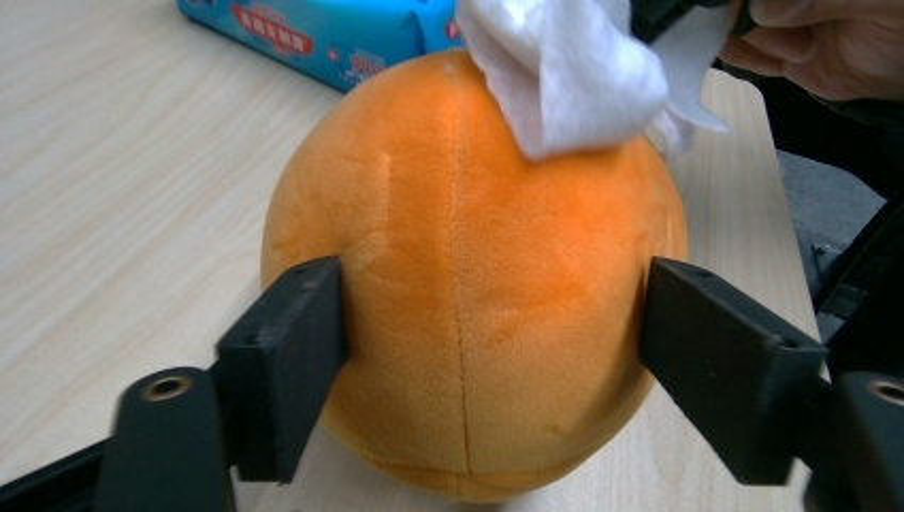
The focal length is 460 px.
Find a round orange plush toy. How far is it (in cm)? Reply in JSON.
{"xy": [493, 246], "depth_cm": 8.3}
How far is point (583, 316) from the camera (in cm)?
8.5
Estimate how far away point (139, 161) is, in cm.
22.1
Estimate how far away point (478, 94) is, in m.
0.088
